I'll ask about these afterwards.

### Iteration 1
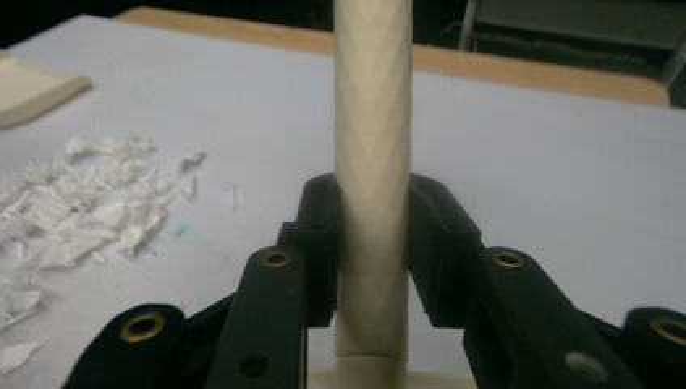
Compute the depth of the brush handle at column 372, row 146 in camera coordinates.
90 millimeters.
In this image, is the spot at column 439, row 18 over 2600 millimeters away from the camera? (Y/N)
N.
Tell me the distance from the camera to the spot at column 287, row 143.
308 millimeters.

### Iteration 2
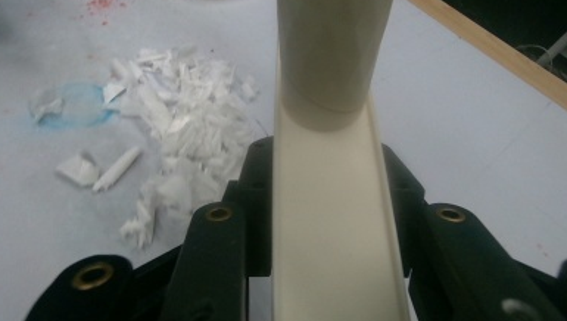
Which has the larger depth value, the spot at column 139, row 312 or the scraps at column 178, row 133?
The scraps at column 178, row 133.
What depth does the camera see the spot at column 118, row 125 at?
225 millimeters.
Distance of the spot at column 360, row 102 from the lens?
91 millimeters.
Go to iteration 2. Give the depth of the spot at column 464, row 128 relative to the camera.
283 millimeters.

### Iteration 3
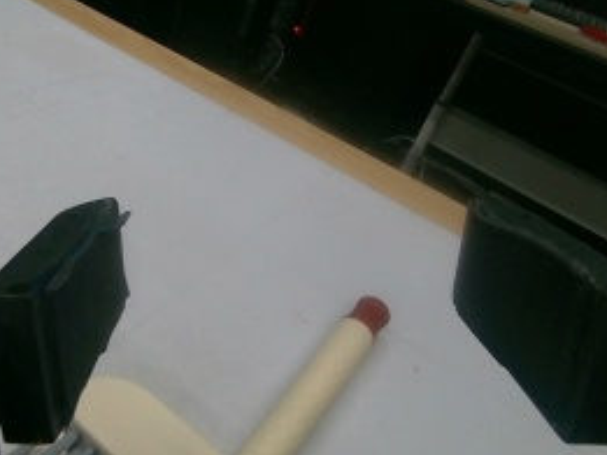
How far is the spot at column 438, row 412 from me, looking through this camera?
290 millimeters.
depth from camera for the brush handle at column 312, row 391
259 millimeters.
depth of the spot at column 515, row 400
316 millimeters.
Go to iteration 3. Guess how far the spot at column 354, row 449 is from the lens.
254 millimeters.
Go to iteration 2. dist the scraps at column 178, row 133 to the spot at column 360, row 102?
162 millimeters.
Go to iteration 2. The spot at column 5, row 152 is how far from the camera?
201 millimeters.
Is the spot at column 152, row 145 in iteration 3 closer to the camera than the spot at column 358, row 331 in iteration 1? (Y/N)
N.
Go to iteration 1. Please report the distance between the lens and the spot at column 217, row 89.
377 millimeters.
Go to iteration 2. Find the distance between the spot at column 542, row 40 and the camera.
1321 millimeters.
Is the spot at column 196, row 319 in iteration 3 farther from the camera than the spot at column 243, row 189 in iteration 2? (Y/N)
Y.
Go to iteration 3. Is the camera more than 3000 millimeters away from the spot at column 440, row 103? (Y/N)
N.
